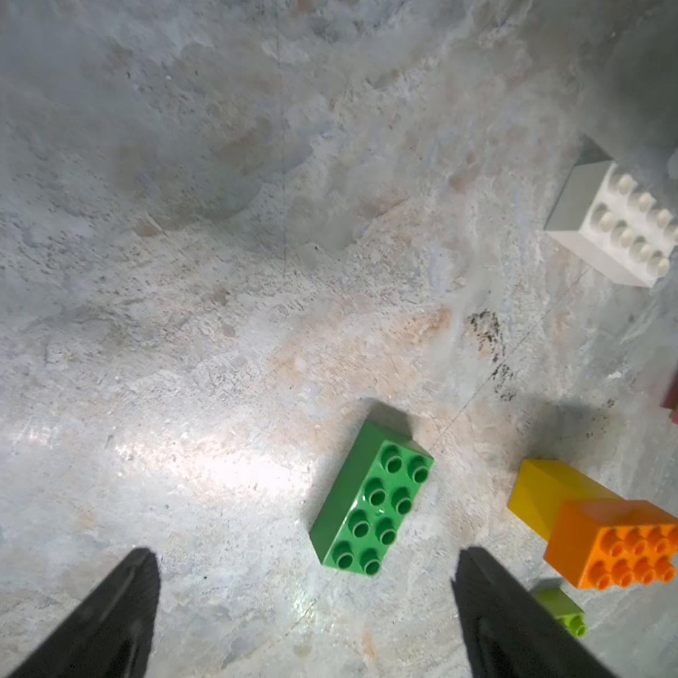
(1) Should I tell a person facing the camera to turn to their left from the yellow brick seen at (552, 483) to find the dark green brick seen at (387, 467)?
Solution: no
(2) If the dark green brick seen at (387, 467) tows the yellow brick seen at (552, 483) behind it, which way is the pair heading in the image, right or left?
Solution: left
